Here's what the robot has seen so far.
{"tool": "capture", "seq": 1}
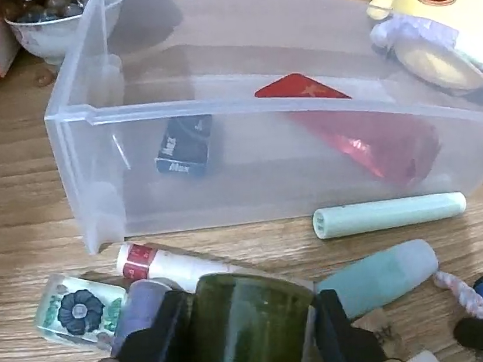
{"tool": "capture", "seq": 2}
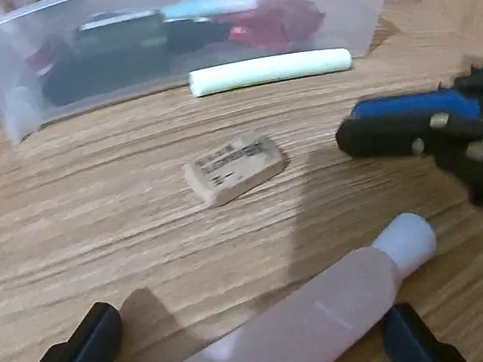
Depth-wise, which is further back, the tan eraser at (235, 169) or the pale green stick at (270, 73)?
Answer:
pale green stick
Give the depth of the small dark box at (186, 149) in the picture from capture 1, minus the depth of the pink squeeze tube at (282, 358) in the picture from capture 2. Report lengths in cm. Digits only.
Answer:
2.3
